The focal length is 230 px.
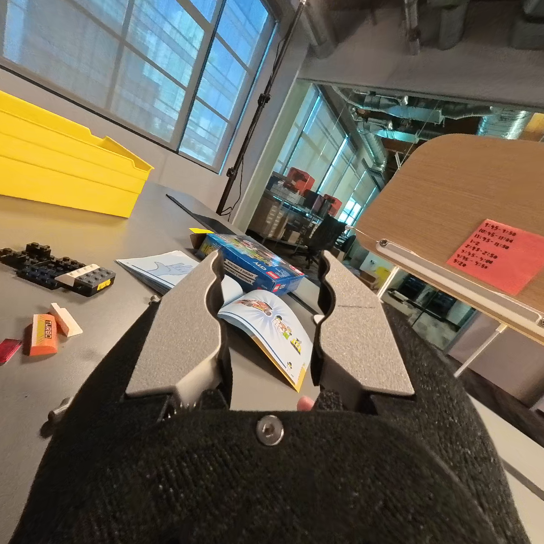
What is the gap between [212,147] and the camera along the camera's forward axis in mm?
3287

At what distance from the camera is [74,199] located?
34.5cm

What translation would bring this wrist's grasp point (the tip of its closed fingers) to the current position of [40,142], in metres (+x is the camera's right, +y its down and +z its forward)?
(-0.287, -0.148, 0.131)

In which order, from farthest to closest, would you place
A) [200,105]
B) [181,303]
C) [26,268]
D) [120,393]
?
1. [200,105]
2. [26,268]
3. [181,303]
4. [120,393]

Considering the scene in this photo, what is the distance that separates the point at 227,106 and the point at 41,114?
11.142ft

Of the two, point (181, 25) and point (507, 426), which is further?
point (181, 25)

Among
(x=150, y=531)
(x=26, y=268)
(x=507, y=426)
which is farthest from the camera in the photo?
(x=507, y=426)

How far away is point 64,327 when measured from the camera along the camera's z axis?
0.551ft

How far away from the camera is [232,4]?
2.59 meters

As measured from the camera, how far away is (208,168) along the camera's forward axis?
3.33 metres

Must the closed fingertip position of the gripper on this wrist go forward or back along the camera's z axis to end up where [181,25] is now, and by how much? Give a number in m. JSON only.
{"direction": "forward", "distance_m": 2.233}

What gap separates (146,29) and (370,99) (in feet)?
9.44

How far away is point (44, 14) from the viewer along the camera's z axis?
70.20 inches

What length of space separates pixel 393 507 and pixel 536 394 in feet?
14.29

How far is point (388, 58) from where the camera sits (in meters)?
2.51

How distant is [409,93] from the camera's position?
8.021 feet

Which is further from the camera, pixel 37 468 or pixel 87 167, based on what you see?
pixel 87 167

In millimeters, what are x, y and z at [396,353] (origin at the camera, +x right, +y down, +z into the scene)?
(39, 25, 71)

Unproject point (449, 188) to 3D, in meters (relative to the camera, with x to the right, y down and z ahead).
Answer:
(0.271, -0.128, 0.349)

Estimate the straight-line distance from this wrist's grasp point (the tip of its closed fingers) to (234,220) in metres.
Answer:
3.65

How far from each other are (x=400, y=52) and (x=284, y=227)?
8.704 feet

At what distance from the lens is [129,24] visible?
6.982 ft

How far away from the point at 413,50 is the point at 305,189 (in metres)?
2.24

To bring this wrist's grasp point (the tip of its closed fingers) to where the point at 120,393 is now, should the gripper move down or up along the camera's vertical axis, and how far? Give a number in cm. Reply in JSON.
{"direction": "down", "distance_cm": 4.6}

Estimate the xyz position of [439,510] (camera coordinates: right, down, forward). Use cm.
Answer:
(2.9, 4.1, 4.0)

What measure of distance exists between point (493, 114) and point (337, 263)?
13.270ft

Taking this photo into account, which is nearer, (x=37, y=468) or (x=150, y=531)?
(x=150, y=531)
